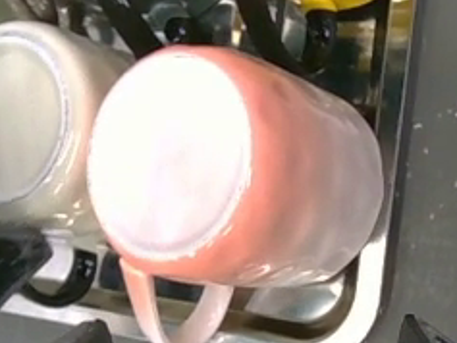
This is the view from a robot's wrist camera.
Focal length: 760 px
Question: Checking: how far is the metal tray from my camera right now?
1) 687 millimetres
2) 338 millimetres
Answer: 2

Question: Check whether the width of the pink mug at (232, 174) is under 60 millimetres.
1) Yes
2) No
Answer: 2

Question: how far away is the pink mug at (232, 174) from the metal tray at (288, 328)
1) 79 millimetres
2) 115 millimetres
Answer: 2

